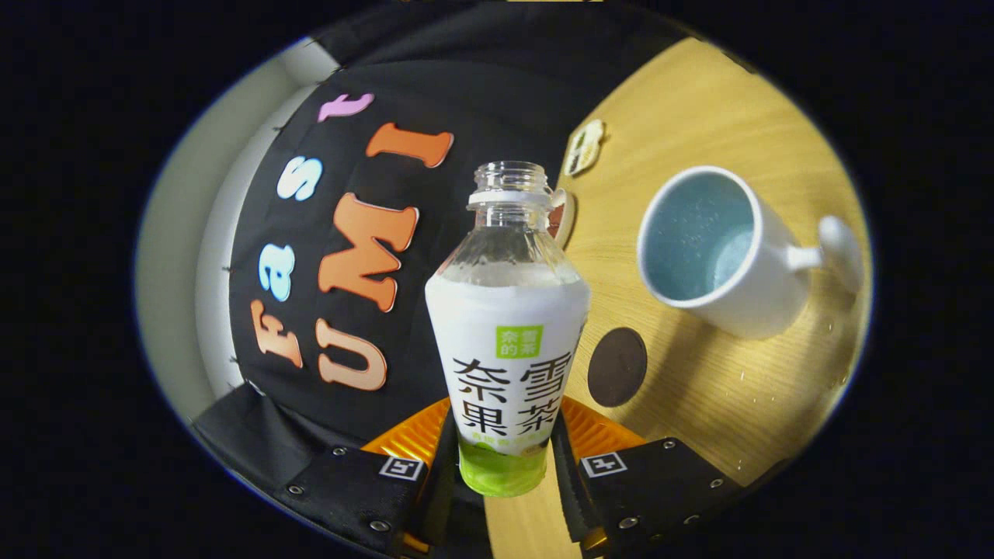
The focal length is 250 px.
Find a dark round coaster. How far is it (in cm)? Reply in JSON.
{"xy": [617, 366], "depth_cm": 28.5}
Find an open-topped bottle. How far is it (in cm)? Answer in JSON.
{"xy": [506, 333], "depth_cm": 7.5}
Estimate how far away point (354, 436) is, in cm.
75.3
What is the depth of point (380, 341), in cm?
74.4
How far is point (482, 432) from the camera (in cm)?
9.6
